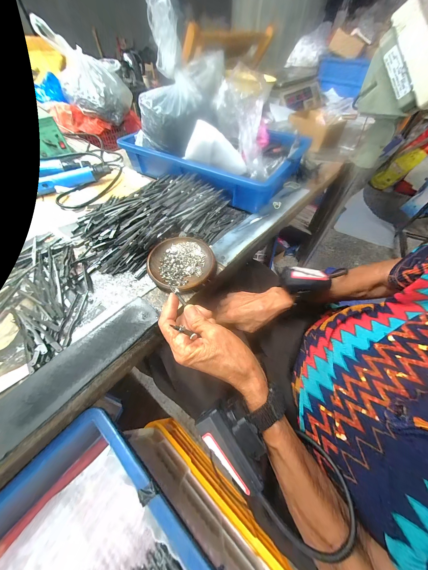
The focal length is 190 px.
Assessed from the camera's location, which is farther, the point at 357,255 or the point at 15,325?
the point at 357,255

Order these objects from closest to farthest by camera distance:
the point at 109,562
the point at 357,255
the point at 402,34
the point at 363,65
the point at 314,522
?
the point at 314,522 < the point at 109,562 < the point at 402,34 < the point at 363,65 < the point at 357,255

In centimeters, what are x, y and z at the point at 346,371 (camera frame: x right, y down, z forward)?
(15.4, 10.1, 22.1)

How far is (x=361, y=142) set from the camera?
0.524m

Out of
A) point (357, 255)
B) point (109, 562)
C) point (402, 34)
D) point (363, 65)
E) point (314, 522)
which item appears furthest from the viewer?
point (357, 255)

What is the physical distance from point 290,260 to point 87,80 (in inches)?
47.66

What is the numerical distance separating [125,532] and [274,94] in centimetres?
125.4

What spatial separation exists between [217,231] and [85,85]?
79.1 centimetres

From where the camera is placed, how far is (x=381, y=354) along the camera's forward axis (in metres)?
0.198

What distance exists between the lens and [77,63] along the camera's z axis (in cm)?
64.8

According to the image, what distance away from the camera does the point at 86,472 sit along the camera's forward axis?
0.264m

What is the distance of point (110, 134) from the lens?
2.613 feet

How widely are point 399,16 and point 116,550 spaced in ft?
2.843

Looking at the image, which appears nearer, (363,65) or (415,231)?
(363,65)

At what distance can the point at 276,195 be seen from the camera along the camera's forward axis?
0.459 metres

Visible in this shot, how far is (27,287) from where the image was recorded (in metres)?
0.309

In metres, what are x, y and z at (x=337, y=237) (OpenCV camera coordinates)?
(0.871, -0.332, 1.330)

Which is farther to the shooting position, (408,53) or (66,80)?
(66,80)

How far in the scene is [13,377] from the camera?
23.9cm

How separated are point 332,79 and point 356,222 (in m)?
0.824

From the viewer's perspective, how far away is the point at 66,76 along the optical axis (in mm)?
656

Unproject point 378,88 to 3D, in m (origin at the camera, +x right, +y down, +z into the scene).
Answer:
(0.334, -0.399, 0.385)
